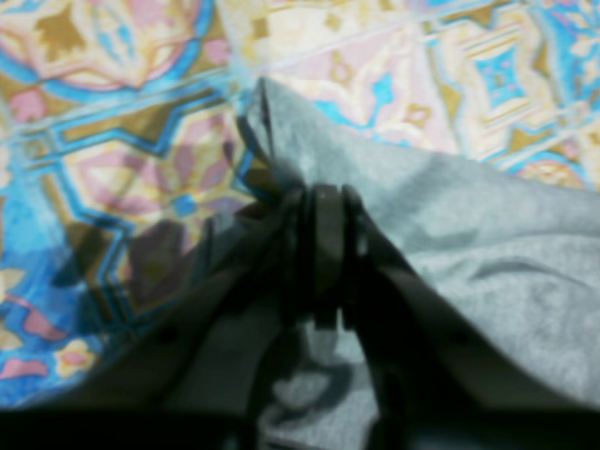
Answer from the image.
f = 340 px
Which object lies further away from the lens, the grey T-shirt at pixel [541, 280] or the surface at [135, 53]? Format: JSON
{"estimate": "grey T-shirt at pixel [541, 280]"}
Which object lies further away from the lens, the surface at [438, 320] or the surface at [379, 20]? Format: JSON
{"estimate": "surface at [379, 20]"}
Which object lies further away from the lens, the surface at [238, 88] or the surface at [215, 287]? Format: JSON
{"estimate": "surface at [238, 88]"}
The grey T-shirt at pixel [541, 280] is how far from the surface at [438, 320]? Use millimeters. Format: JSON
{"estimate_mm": 149}
